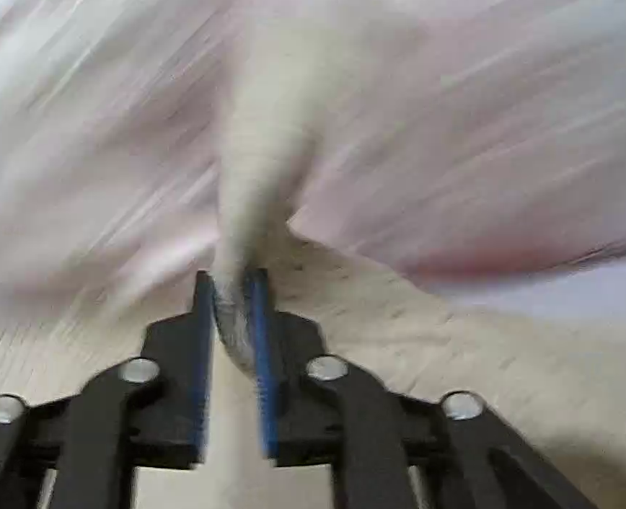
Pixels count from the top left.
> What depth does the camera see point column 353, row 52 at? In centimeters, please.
around 25.2 centimeters
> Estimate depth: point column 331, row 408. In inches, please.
around 3.1 inches
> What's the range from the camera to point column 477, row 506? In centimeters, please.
around 5.6 centimeters
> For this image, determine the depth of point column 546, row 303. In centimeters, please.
around 28.9 centimeters
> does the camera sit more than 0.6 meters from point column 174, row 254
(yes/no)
no
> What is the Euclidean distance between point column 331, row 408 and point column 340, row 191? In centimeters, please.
around 23.1 centimeters
